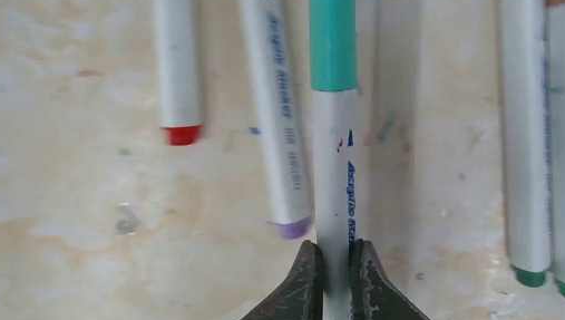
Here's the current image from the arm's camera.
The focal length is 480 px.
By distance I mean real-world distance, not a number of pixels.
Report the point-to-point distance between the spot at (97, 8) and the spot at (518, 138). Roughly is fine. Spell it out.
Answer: Fourteen centimetres
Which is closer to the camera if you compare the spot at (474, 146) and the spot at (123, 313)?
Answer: The spot at (474, 146)
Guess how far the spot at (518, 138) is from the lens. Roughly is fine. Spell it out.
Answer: Fourteen centimetres
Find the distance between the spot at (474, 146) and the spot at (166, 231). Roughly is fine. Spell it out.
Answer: Eleven centimetres
